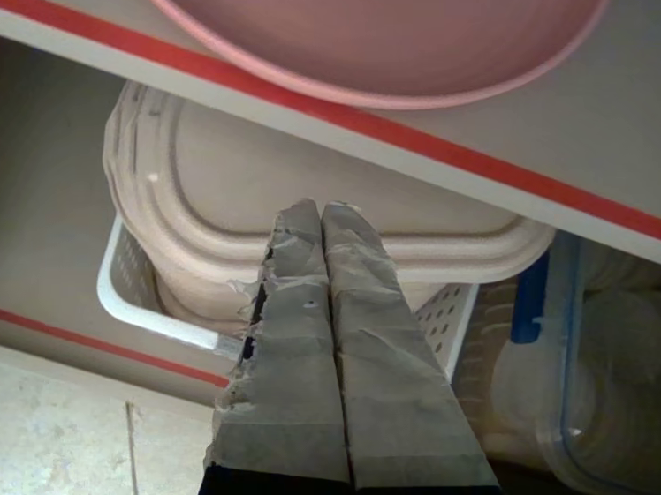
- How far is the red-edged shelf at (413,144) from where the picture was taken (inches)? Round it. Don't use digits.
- Eight inches.
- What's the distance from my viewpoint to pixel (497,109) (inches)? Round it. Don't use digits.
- Nine inches.
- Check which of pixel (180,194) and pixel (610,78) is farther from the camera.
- Pixel (180,194).
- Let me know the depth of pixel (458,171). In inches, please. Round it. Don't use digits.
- Eight inches.
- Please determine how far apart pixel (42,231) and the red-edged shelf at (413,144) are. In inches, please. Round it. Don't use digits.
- Nineteen inches.
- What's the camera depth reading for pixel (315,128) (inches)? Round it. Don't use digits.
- Eight inches.
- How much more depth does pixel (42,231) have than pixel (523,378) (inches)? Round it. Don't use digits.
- Four inches.
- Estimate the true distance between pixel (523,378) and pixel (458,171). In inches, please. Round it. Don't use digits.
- Twelve inches.
